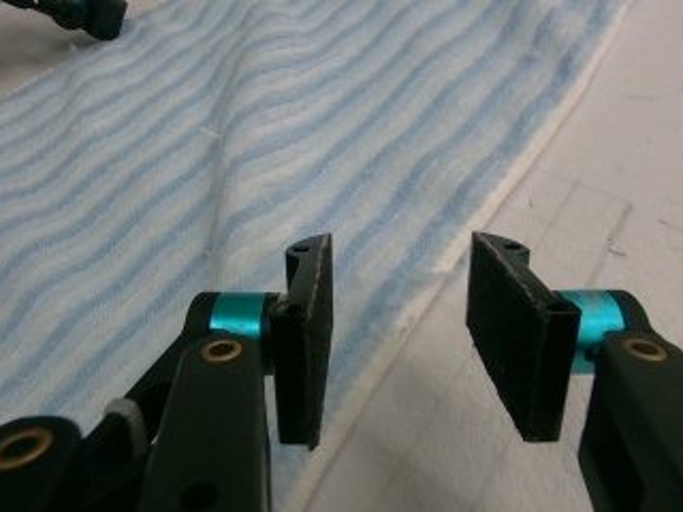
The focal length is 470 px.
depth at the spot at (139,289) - 16 cm
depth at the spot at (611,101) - 20 cm
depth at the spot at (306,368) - 7 cm
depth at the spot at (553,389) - 7 cm
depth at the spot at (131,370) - 14 cm
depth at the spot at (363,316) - 15 cm
